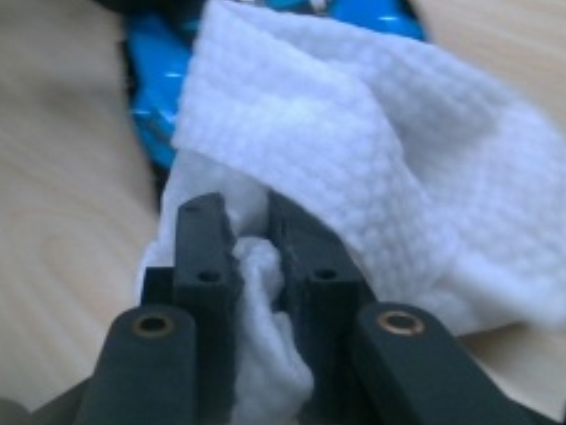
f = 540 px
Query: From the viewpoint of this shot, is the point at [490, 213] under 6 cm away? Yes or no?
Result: no
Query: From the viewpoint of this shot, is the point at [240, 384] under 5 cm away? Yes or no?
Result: no
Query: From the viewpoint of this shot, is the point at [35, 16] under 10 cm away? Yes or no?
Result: no
